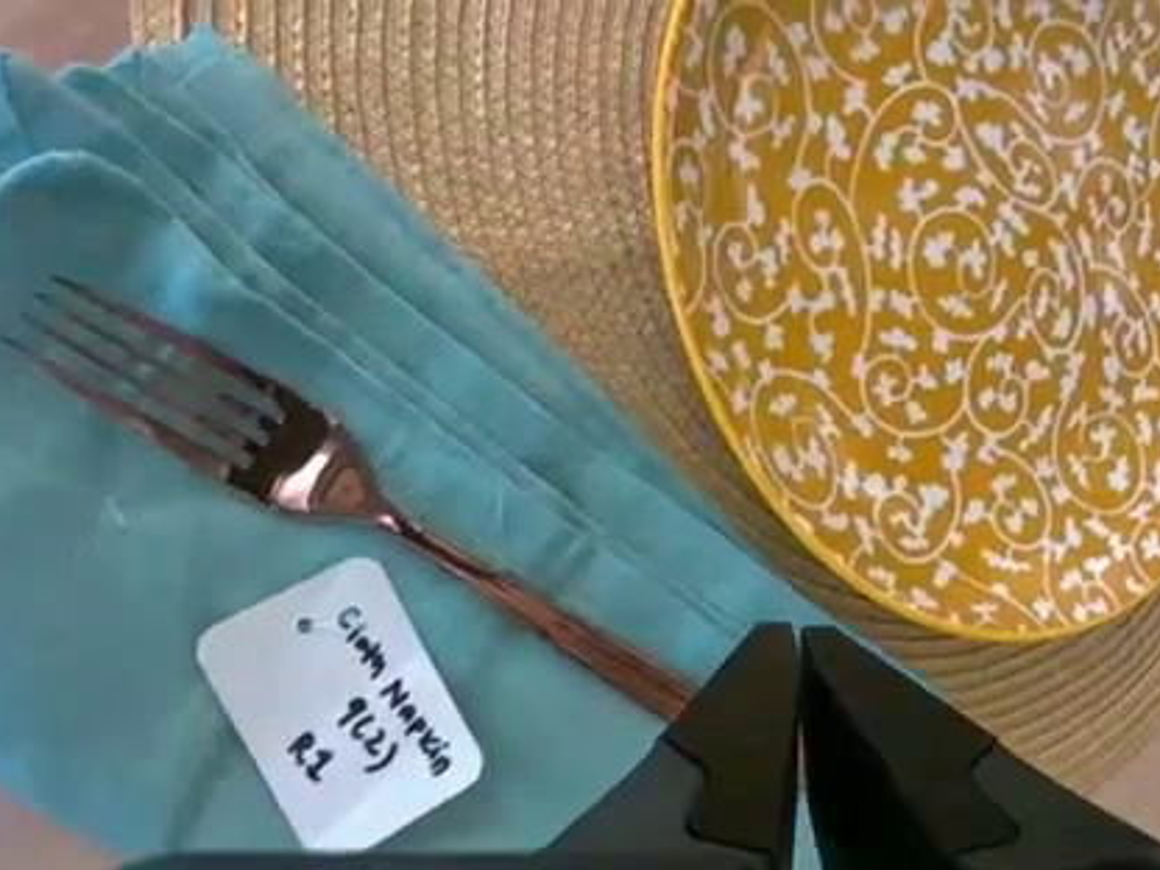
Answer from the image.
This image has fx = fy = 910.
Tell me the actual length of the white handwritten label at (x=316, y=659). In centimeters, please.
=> It's about 5.1 centimeters long.
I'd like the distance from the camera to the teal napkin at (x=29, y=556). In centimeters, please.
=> 15.1 centimeters from the camera.
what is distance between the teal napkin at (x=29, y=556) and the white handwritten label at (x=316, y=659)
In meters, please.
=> About 0.050 meters, straight-line.
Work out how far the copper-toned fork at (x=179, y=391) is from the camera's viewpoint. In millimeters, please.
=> I'd estimate 162 millimeters.
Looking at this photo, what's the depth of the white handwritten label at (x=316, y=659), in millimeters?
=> The depth is 172 millimeters.
